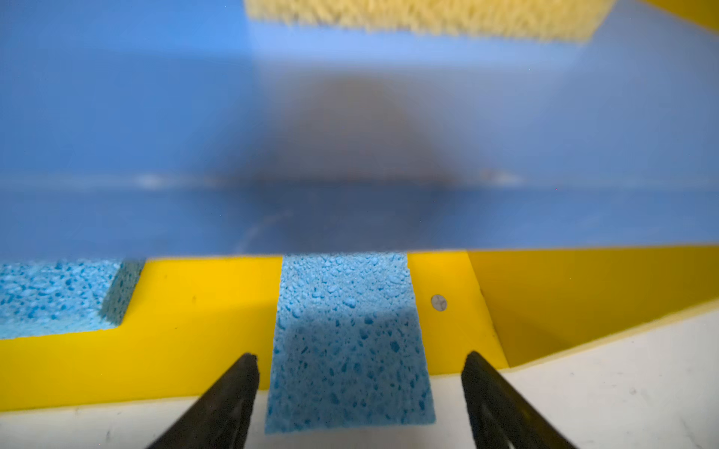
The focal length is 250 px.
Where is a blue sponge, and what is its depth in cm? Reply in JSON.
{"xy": [348, 376], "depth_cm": 11.9}
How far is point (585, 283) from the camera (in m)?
0.098
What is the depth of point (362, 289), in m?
0.144
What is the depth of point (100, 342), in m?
0.128
